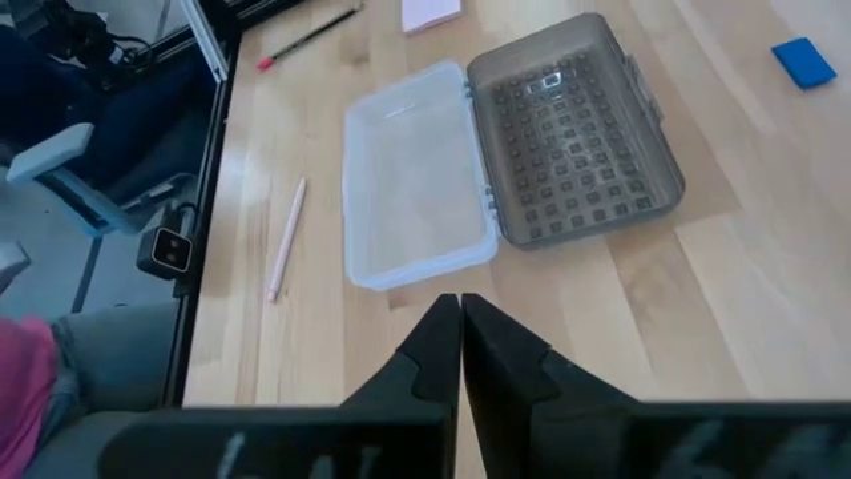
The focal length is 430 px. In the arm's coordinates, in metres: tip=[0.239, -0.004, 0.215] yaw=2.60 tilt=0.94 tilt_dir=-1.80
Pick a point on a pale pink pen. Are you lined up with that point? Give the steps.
Pale pink pen: at (275, 280)
Where the gripper would land if lowered vertically: (574, 420)
Error right in the picture: about -0.270 m
Error up in the picture: about 0.144 m
Picture right, in the arm's axes = (cos(yaw), sin(yaw)) = (cos(2.60), sin(2.60)) = (-0.857, 0.516)
Picture up, in the arm's axes = (-sin(yaw), cos(yaw)) = (-0.516, -0.857)
Move = error right * picture right + error up * picture up = -0.270 * (-0.857, 0.516) + 0.144 * (-0.516, -0.857) = (0.157, -0.263) m
New position = tip + move = (0.239, -0.004) + (0.157, -0.263) = (0.396, -0.267) m
Distance to move = sqrt(0.157^2 + (-0.263)^2) = 0.306 m
Lined up (within 0.02 m)? 0.306 >= 0.02, so no
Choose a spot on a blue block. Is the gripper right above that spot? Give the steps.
Blue block: at (811, 72)
Where the gripper would land if lowered vertically: (574, 420)
Error right in the picture: about 0.215 m
Error up in the picture: about 0.239 m
Picture right, in the arm's axes = (cos(yaw), sin(yaw)) = (cos(2.60), sin(2.60)) = (-0.857, 0.516)
Picture up, in the arm's axes = (-sin(yaw), cos(yaw)) = (-0.516, -0.857)
Move = error right * picture right + error up * picture up = 0.215 * (-0.857, 0.516) + 0.239 * (-0.516, -0.857) = (-0.308, -0.094) m
New position = tip + move = (0.239, -0.004) + (-0.308, -0.094) = (-0.069, -0.098) m
Distance to move = sqrt((-0.308)^2 + (-0.094)^2) = 0.322 m
Lined up (within 0.02 m)? 0.322 >= 0.02, so no
